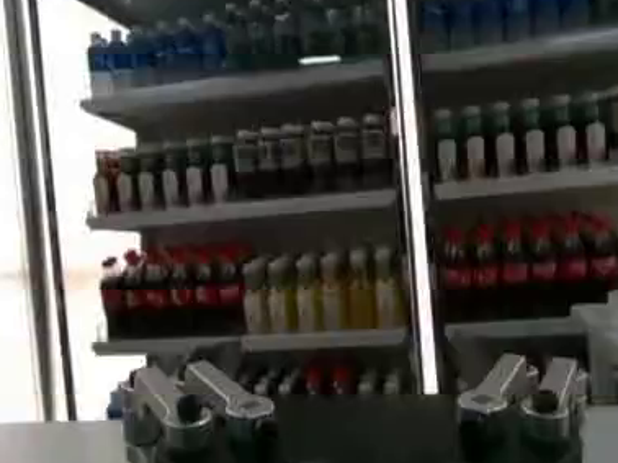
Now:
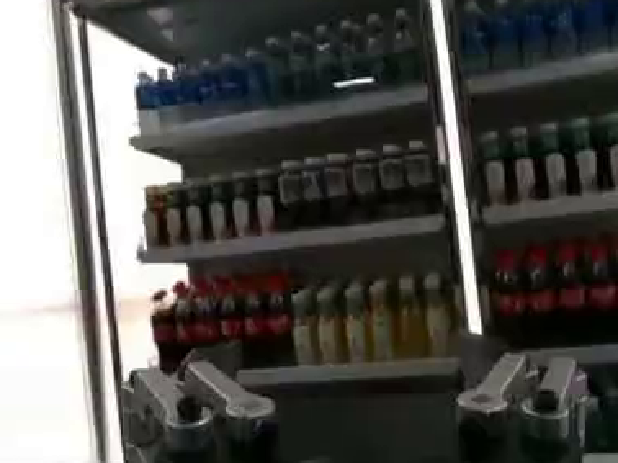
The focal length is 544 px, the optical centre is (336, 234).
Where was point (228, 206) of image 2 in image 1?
[181, 174]
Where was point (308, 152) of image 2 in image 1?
[263, 122]
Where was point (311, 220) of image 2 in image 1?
[265, 190]
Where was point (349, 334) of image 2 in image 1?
[299, 304]
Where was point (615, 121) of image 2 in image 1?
[563, 104]
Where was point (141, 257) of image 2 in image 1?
[90, 223]
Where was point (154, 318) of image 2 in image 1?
[103, 285]
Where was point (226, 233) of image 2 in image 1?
[178, 201]
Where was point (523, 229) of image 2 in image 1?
[473, 207]
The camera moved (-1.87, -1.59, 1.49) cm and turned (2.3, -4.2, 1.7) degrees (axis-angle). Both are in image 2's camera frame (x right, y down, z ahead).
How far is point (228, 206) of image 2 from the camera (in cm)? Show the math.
Same point in image 1: (181, 174)
Lens distortion: small
With the camera's turn undone = (181, 174) rotated by (-2.3, 4.2, -1.7) degrees = (222, 201)
Parallax in x = 222 - 228 = -6 px, too small to triangulate
Depth ≈ 155.1 cm
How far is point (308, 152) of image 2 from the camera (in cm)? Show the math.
Same point in image 1: (263, 122)
Lens distortion: small
With the camera's turn undone = (263, 122) rotated by (-2.3, 4.2, -1.7) degrees = (301, 147)
Parallax in x = 301 - 308 = -7 px, too small to triangulate
Depth ≈ 178.8 cm
